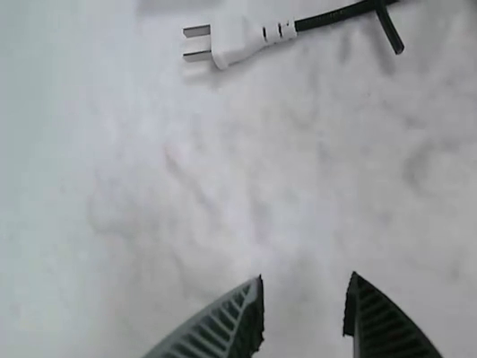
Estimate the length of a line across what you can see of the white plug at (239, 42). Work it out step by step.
Physical size ≈ 2.0 cm
Opposite edges: (234, 19), (243, 59)
Size in pixels = √((243 - 234)² + (59 - 19)²) = 41 px
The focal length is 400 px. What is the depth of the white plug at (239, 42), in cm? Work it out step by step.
Depth = focal length × physical size / size in pixels = 400 × 2.0 / 41 = 19.5 cm
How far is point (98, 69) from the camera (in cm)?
21.4
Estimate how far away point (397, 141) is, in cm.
16.0
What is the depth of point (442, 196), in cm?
15.2
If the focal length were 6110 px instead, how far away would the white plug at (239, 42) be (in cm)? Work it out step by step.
Depth = focal length × physical size / size in pixels = 6110 × 2.0 / 41 = 298.0 cm
